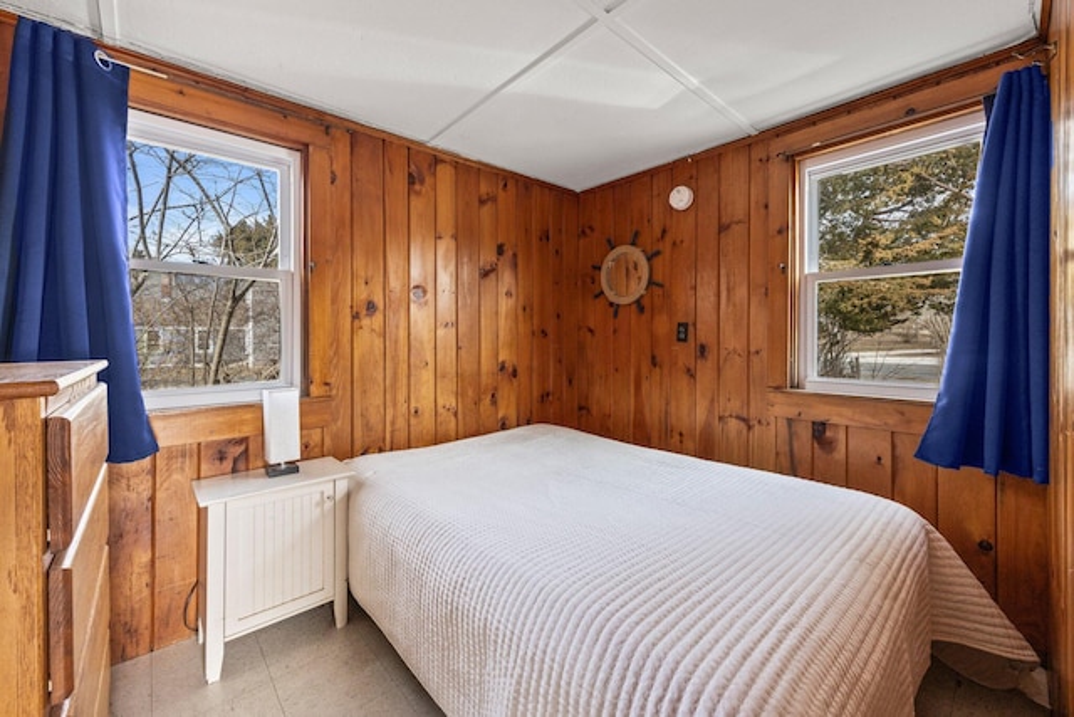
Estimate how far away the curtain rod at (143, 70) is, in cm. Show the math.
Edges: (94, 52), (166, 79)
Physical size ≈ 26.3 cm
Size in pixels = sqrt((166 - 94)^2 + (79 - 52)^2) = 77 px
Focal length ≈ 460 px
Depth = focal length * physical size / size in pixels = 460 * 26.3 / 77 = 157.1 cm
